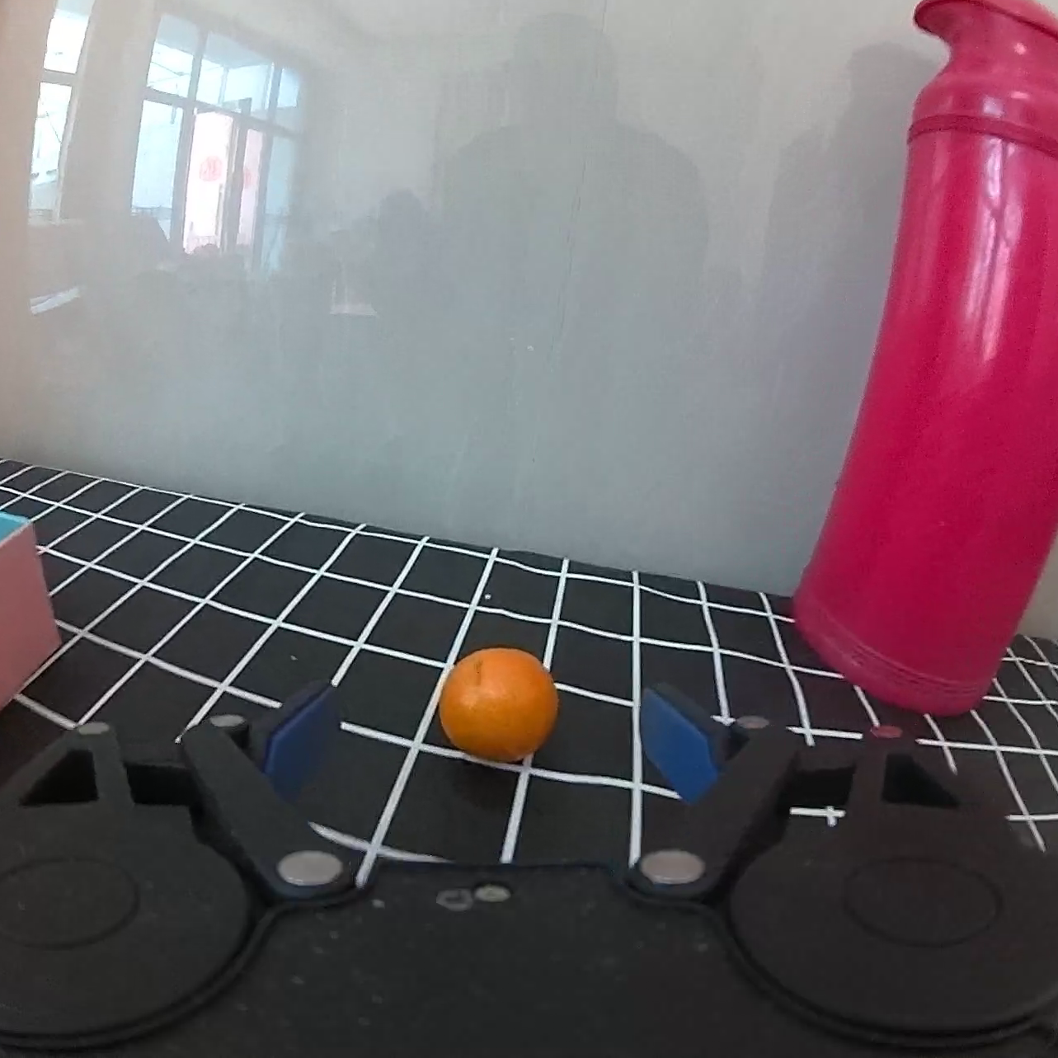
In photo terms, if a rope tied to the pink thermos near x=980, y=383 is pulled leftwards, does the pink thermos near x=980, y=383 move away from the centre or toward the centre?
=> toward the centre
Setting something down next to the pink thermos near x=980, y=383 but not between the pink thermos near x=980, y=383 and the orange near x=499, y=702, which side of the pink thermos near x=980, y=383 should it go, left or right?
=> right
If you slide a sheet of paper down over the printed photo from its top edge, which of the orange near x=499, y=702 or the pink thermos near x=980, y=383 gets hidden first?
=> the pink thermos
